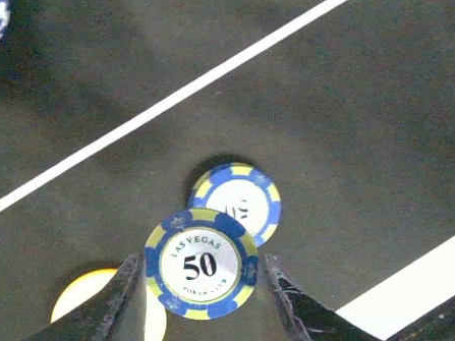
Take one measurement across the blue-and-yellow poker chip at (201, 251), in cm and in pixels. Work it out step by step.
Physical size ≈ 3.8 cm
Edge pixels: (201, 209), (201, 319)
Apparent size = 319 - 209 = 110 px
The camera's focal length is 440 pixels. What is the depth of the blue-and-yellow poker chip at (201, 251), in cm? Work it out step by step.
Distance = focal length · physical size / apparent size = 440 · 3.8 / 110 = 15.2 cm
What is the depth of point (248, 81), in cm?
18.8
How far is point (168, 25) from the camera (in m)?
0.177
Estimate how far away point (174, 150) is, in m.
0.190
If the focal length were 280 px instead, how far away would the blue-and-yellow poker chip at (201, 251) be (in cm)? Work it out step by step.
Distance = focal length · physical size / apparent size = 280 · 3.8 / 110 = 9.7 cm
